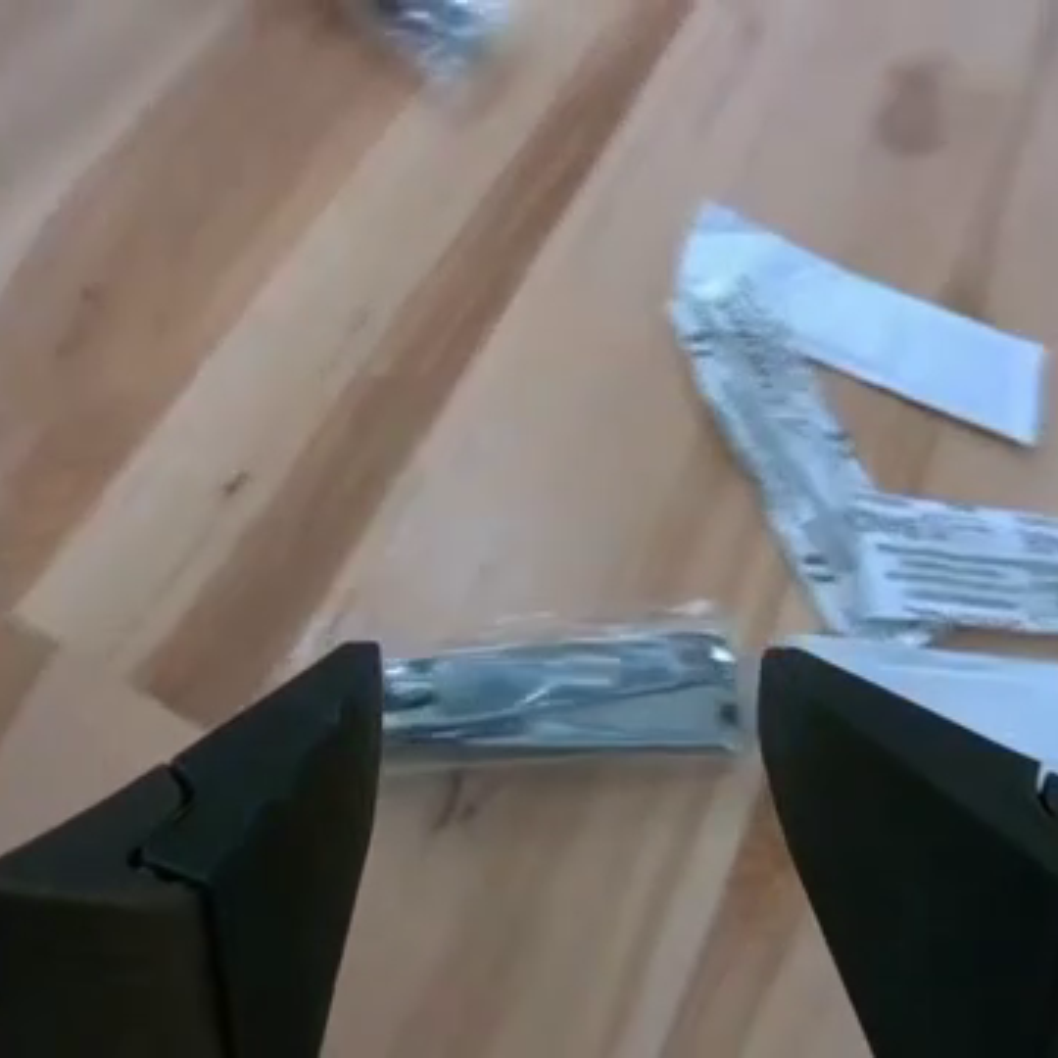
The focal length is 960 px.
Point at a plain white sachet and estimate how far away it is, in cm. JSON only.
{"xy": [874, 333], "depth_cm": 22.0}
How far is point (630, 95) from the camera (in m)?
0.23
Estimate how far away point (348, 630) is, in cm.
17.2
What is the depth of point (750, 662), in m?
0.18
